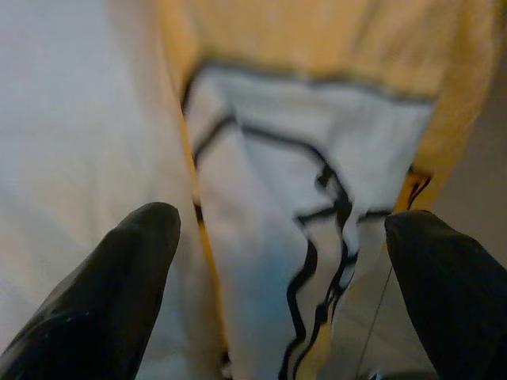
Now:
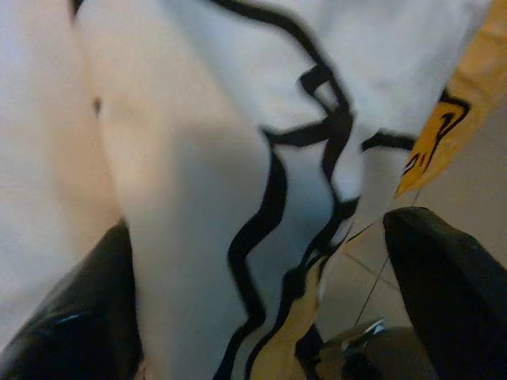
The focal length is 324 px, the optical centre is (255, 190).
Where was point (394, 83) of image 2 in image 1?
[378, 174]
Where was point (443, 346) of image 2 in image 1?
on the gripper
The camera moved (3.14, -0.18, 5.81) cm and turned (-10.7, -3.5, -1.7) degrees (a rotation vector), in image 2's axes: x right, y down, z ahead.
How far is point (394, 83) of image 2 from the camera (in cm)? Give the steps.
Same point in image 1: (378, 174)
Lens distortion: small
With the camera's turn undone = (378, 174) rotated by (10.7, 3.5, 1.7) degrees = (406, 115)
Parallax in y = 115 - 83 = 32 px
Pixels from centre = 115 - 190 = -75 px
Depth = (focal length * move down - pixels from centre * move ahead) / parallax = (324 * (-0.18) - (-75) * 5.81) / 32 = (-58.32 - (-435.75)) / 32 = 377.43 / 32 = 11.8 cm
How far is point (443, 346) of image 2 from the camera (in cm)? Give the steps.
Same point in image 1: it moves with the camera, so can't triangulate
Depth: about 7.3 cm
